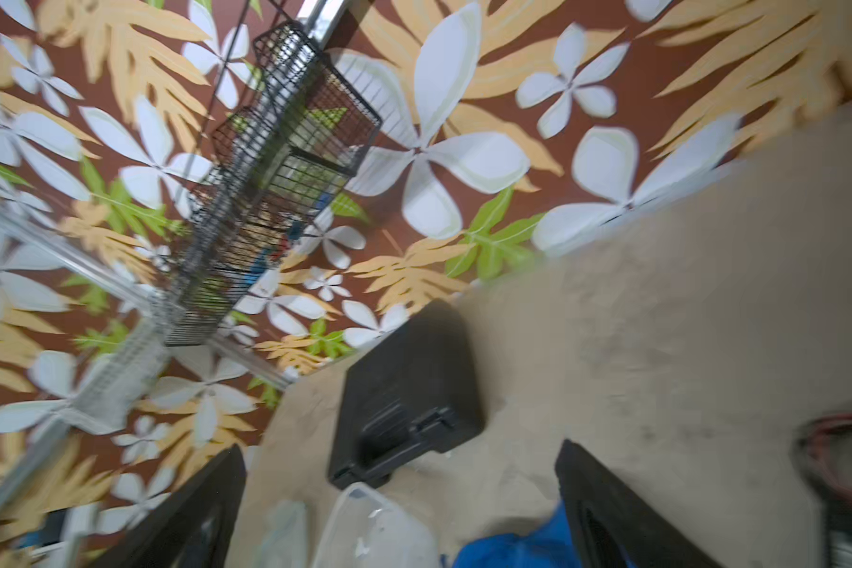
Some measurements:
TCP lateral offset to the blue cloth at pixel x=545, y=549 = 0.107 meters to the right
Aim at the blue cloth at pixel x=545, y=549 image vertical direction = down
the blue cloth at pixel x=545, y=549 depth along approach from the jaw tips = 0.065 meters
